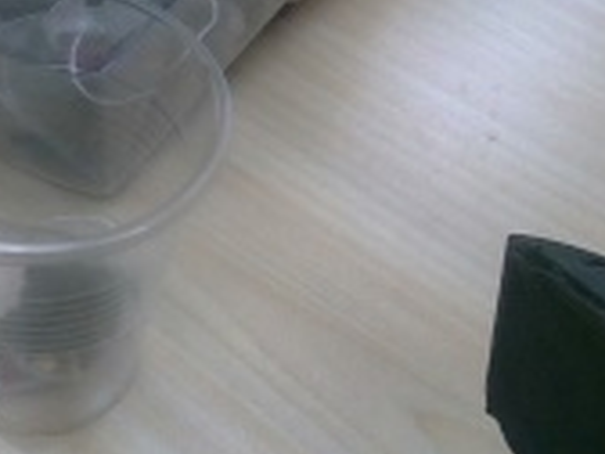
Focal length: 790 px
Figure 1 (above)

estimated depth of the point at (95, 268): 0.163 m.
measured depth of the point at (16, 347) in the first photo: 0.171 m.
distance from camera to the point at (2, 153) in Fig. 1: 0.227 m.
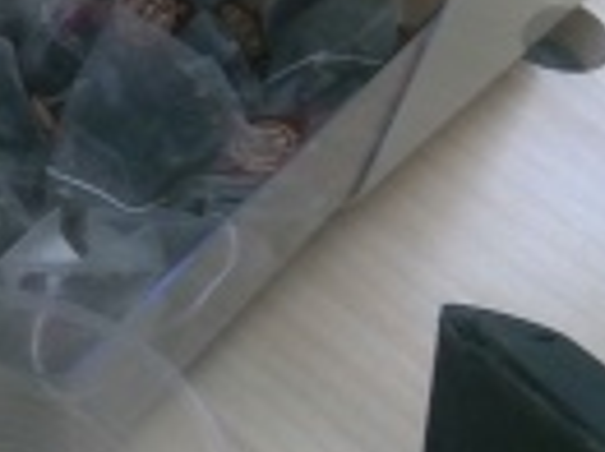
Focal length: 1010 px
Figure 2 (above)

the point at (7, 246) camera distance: 0.207 m.
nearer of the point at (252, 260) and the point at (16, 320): The point at (16, 320).
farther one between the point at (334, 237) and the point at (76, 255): The point at (334, 237).
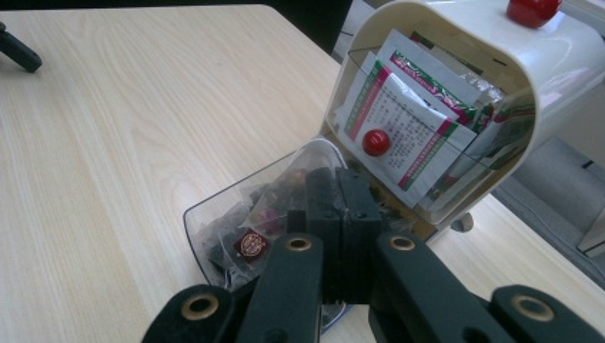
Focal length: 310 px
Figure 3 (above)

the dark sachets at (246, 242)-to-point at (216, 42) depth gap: 0.282 m.
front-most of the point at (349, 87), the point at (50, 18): The point at (349, 87).
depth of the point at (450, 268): 0.316 m.
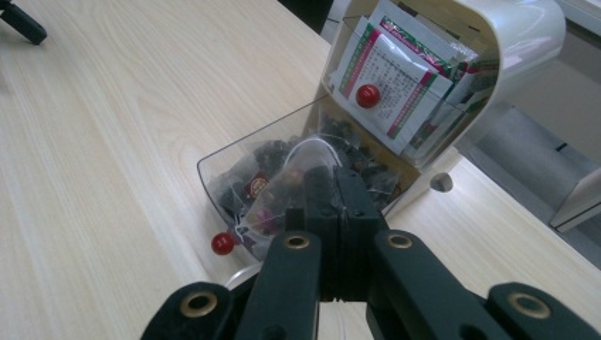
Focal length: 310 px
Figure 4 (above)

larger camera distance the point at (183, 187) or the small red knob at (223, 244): The point at (183, 187).
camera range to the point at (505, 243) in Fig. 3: 0.357 m.
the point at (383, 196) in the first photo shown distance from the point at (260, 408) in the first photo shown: 0.090 m.
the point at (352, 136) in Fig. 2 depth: 0.245 m.
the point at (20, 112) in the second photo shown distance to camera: 0.245 m.
